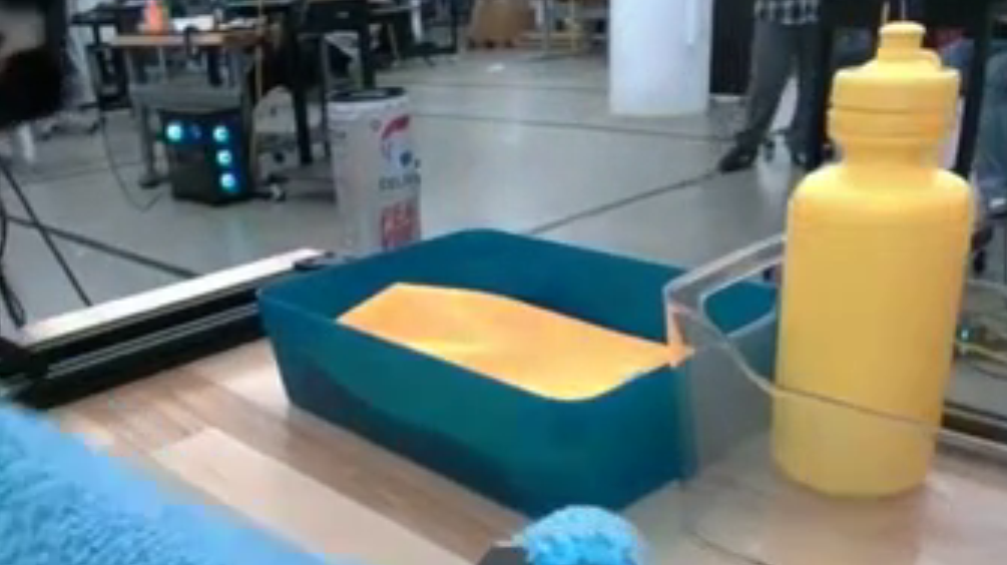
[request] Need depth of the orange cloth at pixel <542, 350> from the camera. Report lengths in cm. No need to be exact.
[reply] About 55 cm.
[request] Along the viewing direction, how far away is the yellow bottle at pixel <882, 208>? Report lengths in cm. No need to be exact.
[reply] Its depth is about 39 cm.
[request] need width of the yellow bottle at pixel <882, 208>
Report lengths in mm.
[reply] Probably around 69 mm.
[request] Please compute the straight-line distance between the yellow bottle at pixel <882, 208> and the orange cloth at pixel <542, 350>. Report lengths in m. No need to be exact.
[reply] They're about 0.21 m apart.
